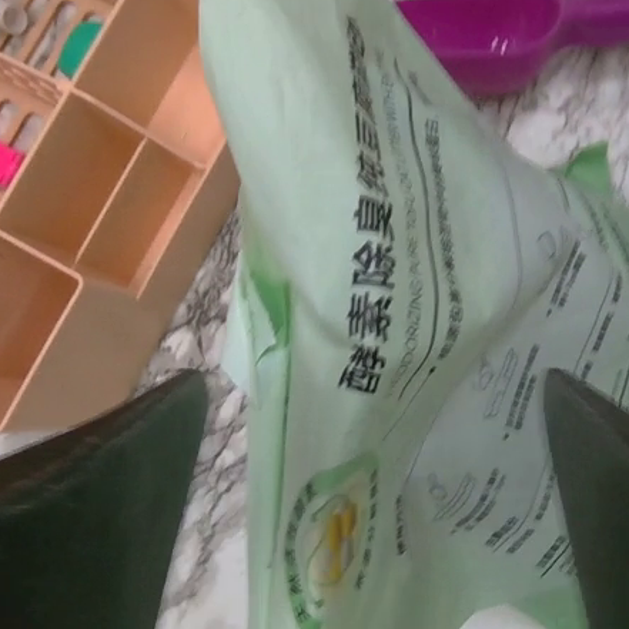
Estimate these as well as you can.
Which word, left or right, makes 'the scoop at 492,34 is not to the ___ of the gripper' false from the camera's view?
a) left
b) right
b
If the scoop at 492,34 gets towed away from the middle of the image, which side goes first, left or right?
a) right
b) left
a
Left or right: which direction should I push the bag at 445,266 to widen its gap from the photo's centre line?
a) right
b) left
a
